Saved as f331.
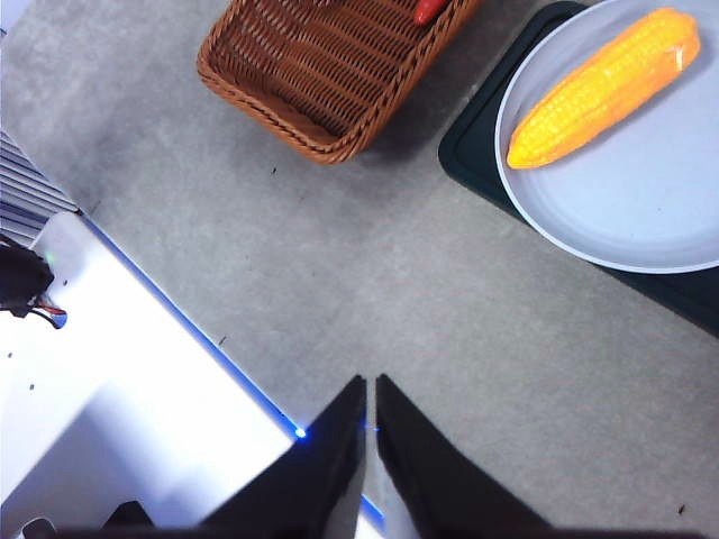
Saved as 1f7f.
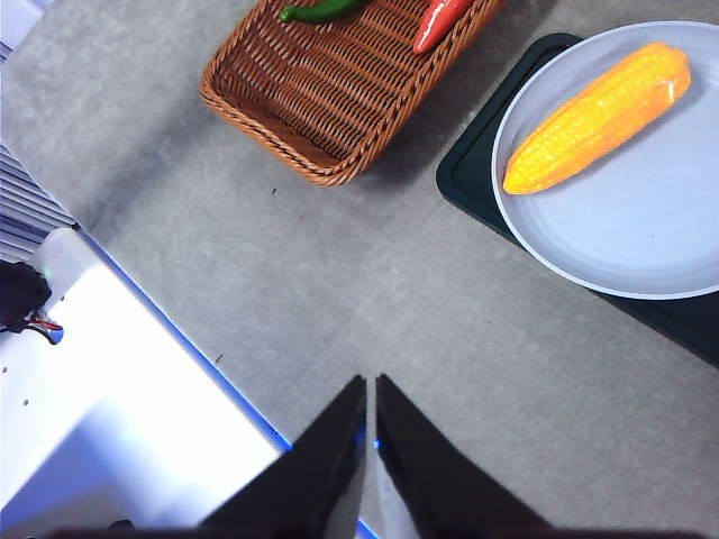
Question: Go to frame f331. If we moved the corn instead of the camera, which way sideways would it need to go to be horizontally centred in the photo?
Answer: left

